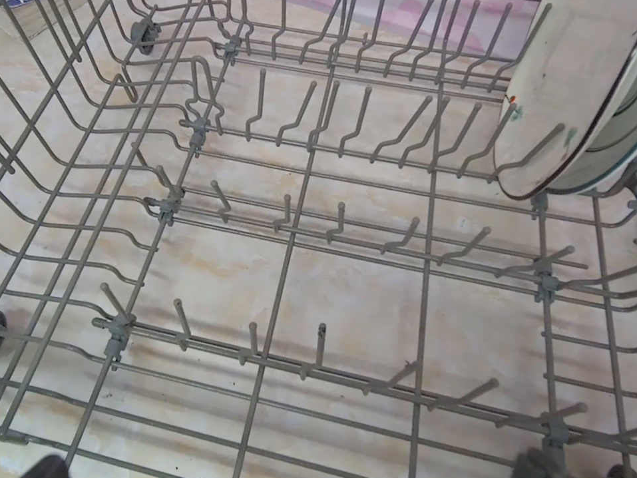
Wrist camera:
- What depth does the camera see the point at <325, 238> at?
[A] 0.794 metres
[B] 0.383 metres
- [B]
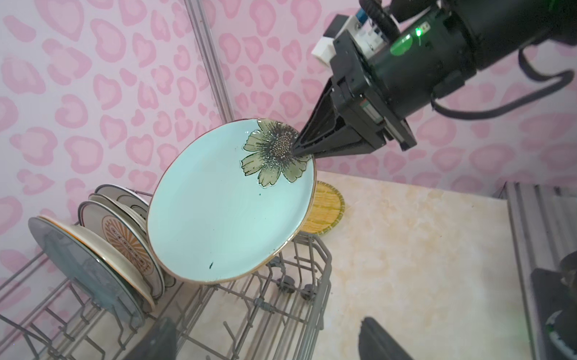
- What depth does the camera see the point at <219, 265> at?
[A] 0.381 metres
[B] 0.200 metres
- [B]
